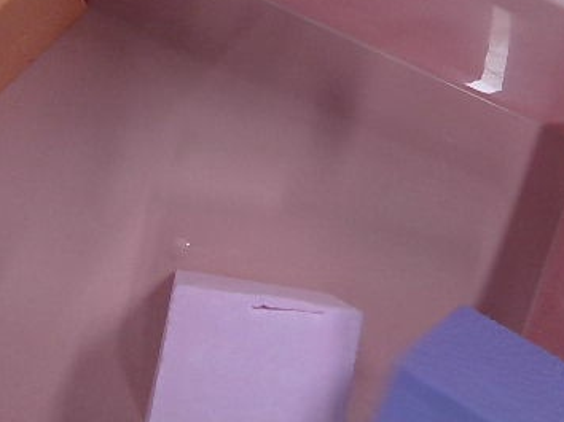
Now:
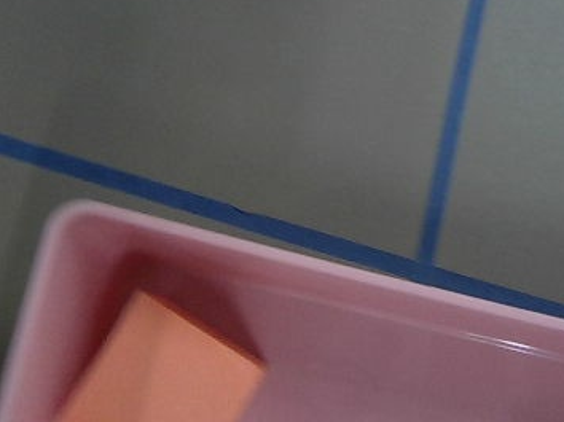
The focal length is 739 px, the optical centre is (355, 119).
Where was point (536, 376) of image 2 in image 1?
[404, 85]
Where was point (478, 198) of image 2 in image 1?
out of view
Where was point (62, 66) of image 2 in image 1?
out of view
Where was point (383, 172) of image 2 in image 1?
out of view
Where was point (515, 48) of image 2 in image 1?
out of view
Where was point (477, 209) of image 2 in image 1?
out of view
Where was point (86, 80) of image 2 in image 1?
out of view
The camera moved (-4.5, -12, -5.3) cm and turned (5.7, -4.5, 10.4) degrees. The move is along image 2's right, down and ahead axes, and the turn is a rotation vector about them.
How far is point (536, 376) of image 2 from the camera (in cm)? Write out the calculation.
In image 1: (404, 85)
Lens distortion: small
Corrected for the turn = (404, 85) rotated by (-5.7, 4.5, -10.4) degrees = (462, 145)
Disparity in y = 145 - 376 = -231 px
Pixels from centre = 145 - 119 = 26 px
Depth = (focal length · move down - pixels from centre · move ahead) / disparity = (739 · (-12) - 26 · (-5.3)) / (-231) = (-8868 - (-137.8)) / (-231) = -8730.2 / (-231) = 37.8 cm
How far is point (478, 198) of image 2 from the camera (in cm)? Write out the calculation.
In image 1: out of view, so can't triangulate
Depth by eye ≈ 40.2 cm
